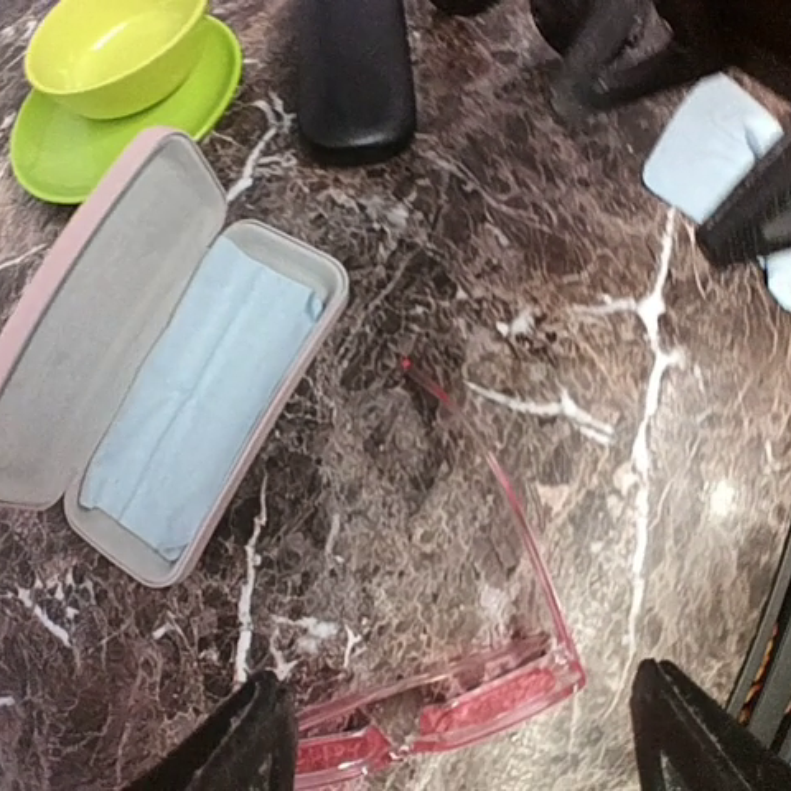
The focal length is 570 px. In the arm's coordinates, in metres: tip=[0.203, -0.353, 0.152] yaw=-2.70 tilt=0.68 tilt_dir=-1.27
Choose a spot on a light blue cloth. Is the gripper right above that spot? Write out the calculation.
Light blue cloth: pixel (200, 394)
Spot straight below the gripper: (428, 609)
Gap right in the image ≈ -0.101 m
Gap up in the image ≈ 0.091 m
Image right, in the arm's axes = (cos(yaw), sin(yaw)) = (cos(-2.70), sin(-2.70)) = (-0.904, -0.427)
Image up, in the arm's axes = (-sin(yaw), cos(yaw)) = (0.427, -0.904)
Move = gap right · image right + gap up · image up = -0.101 · (-0.904, -0.427) + 0.091 · (0.427, -0.904) = (0.130, -0.039) m
Target = tip + move = (0.203, -0.353) + (0.130, -0.039) = (0.333, -0.392) m
Length of the move = √(0.130² + (-0.039)²) = 0.136 m
Lined up (within 0.02 m)? 0.136 ≥ 0.02, so no
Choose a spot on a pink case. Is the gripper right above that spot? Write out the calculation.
Pink case: pixel (98, 304)
Spot straight below the gripper: (428, 609)
Gap right in the image ≈ -0.139 m
Gap up in the image ≈ 0.120 m
Image right, in the arm's axes = (cos(yaw), sin(yaw)) = (cos(-2.70), sin(-2.70)) = (-0.904, -0.427)
Image up, in the arm's axes = (-sin(yaw), cos(yaw)) = (0.427, -0.904)
Move = gap right · image right + gap up · image up = -0.139 · (-0.904, -0.427) + 0.120 · (0.427, -0.904) = (0.177, -0.049) m
Target = tip + move = (0.203, -0.353) + (0.177, -0.049) = (0.380, -0.402) m
Length of the move = √(0.177² + (-0.049)²) = 0.184 m
Lined up (within 0.02 m)? 0.184 ≥ 0.02, so no
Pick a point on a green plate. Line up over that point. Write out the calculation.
Green plate: pixel (61, 152)
Spot straight below the gripper: (428, 609)
Gap right in the image ≈ -0.215 m
Gap up in the image ≈ 0.235 m
Image right, in the arm's axes = (cos(yaw), sin(yaw)) = (cos(-2.70), sin(-2.70)) = (-0.904, -0.427)
Image up, in the arm's axes = (-sin(yaw), cos(yaw)) = (0.427, -0.904)
Move = gap right · image right + gap up · image up = -0.215 · (-0.904, -0.427) + 0.235 · (0.427, -0.904) = (0.295, -0.121) m
Target = tip + move = (0.203, -0.353) + (0.295, -0.121) = (0.498, -0.474) m
Length of the move = √(0.295² + (-0.121)²) = 0.319 m
Lined up to begin with (within 0.02 m)? 0.319 ≥ 0.02, so no
